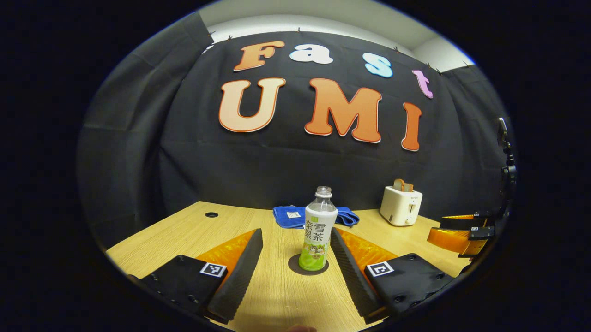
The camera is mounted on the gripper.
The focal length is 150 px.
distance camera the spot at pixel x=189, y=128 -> 567mm, roughly.
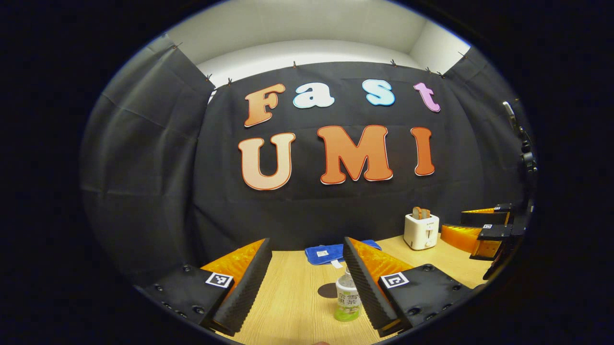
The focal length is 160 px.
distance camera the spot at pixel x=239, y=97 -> 913mm, roughly.
